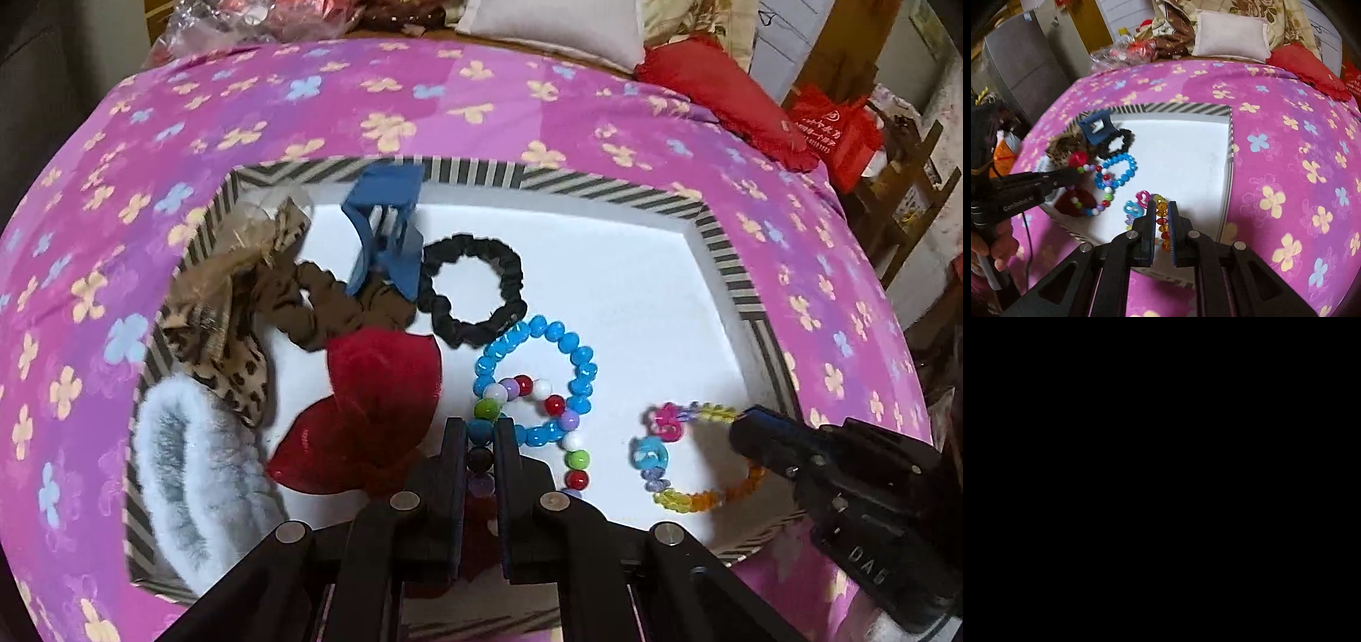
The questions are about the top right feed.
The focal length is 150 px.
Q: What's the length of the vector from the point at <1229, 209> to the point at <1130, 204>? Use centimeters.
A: 11.4 cm
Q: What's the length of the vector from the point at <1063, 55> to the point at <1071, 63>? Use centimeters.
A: 15.0 cm
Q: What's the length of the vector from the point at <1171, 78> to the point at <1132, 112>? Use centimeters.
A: 20.4 cm
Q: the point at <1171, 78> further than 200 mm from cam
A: yep
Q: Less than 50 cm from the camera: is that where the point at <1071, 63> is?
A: nope
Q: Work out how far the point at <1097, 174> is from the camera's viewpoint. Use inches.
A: 8.2 in
